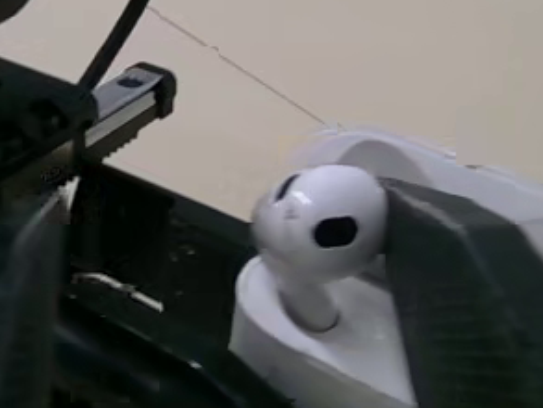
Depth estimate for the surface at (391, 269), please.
Roughly 100 millimeters
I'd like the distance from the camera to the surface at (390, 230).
Roughly 99 millimeters
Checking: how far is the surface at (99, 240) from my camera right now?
Roughly 153 millimeters
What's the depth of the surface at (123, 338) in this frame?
Roughly 111 millimeters
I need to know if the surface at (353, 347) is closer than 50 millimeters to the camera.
No
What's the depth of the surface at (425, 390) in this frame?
Roughly 93 millimeters
